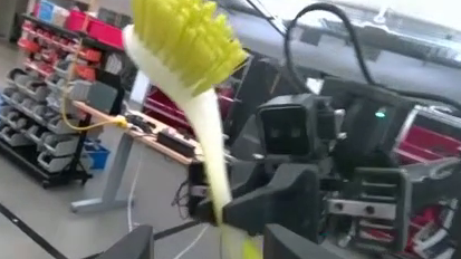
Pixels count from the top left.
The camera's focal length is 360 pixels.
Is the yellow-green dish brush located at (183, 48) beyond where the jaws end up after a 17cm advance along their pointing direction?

no

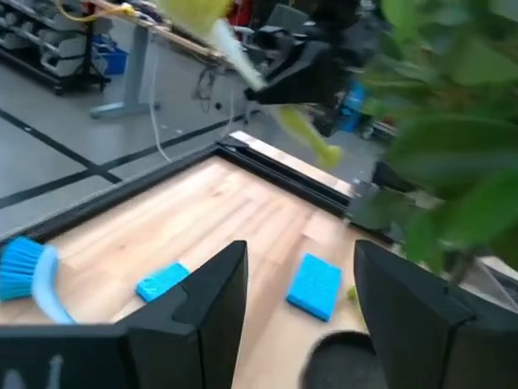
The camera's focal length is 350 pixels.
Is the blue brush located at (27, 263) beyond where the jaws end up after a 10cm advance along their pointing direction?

yes

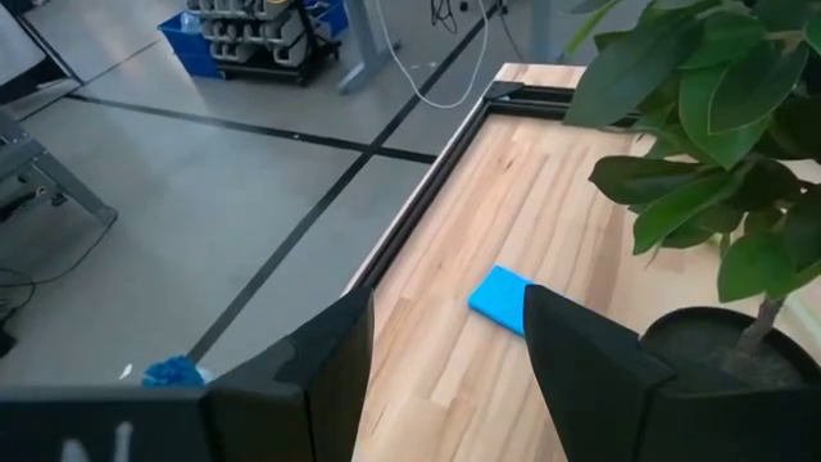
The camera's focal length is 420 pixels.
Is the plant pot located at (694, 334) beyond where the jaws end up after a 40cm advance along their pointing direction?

no

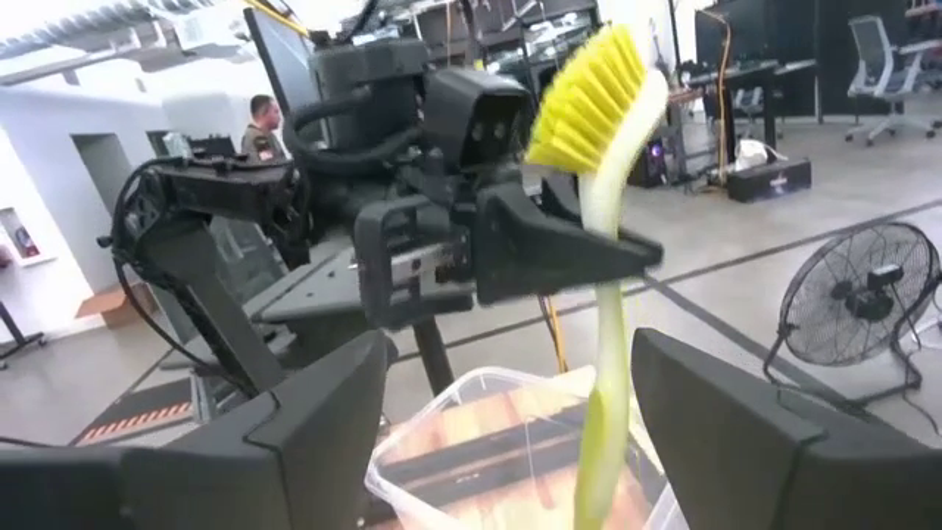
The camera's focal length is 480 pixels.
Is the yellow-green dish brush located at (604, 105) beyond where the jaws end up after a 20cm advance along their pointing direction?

no

